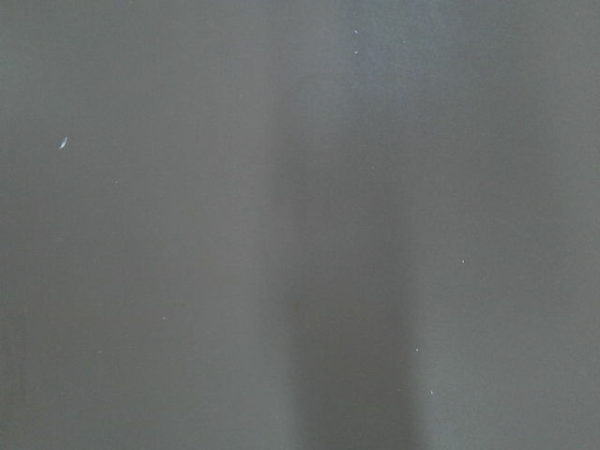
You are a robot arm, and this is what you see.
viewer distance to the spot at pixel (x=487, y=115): 327 mm.
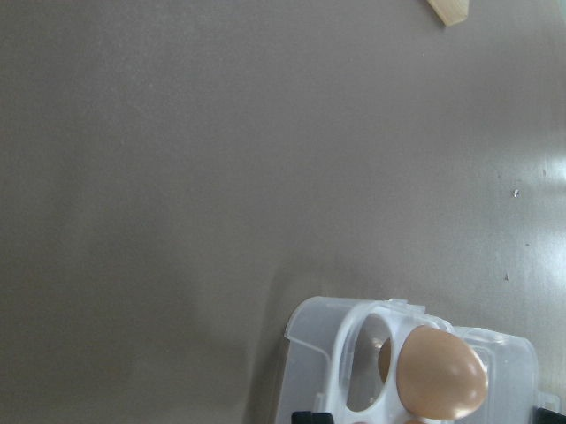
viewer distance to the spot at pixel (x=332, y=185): 215 mm.
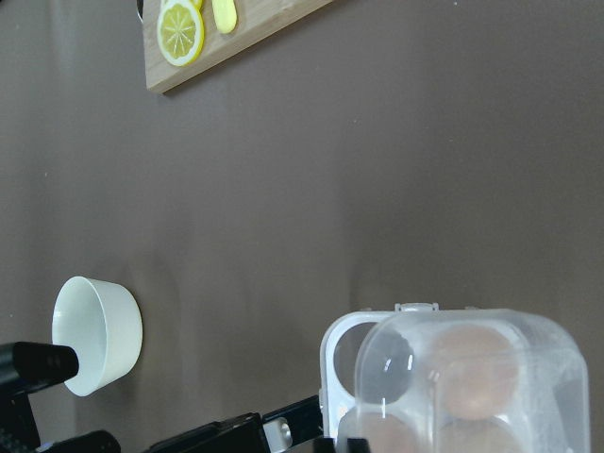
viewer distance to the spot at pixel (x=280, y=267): 342 mm.
